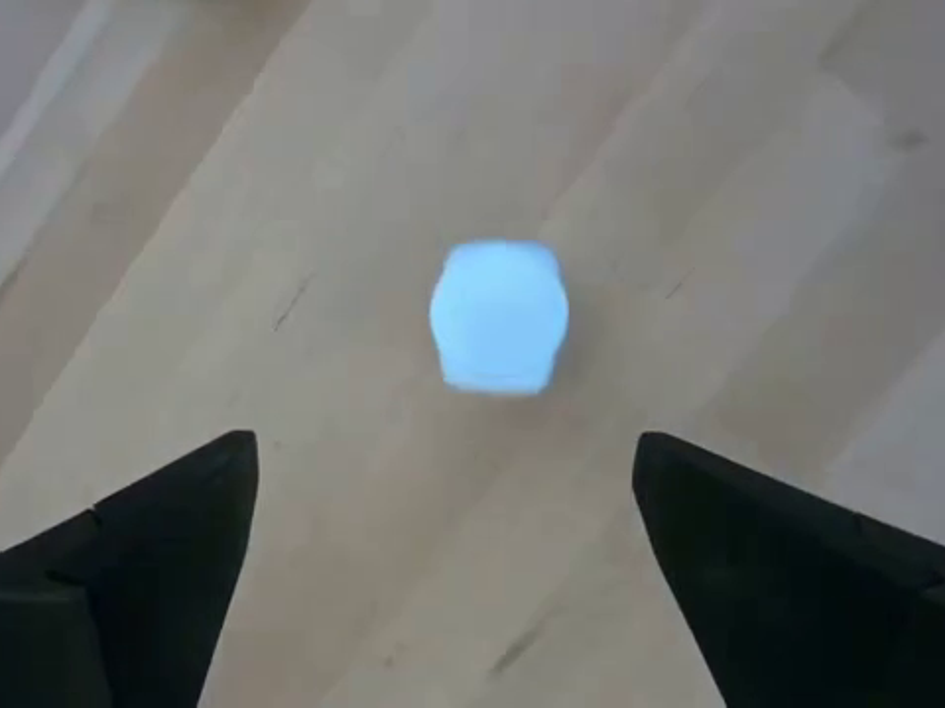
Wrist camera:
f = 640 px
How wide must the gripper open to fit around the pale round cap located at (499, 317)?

3.9 cm

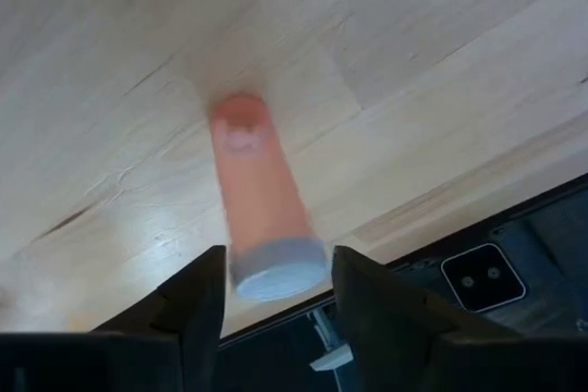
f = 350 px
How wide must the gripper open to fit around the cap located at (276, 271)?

2.6 cm

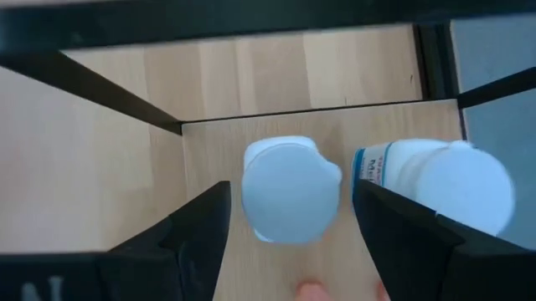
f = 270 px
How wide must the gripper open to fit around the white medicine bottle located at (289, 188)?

3.8 cm

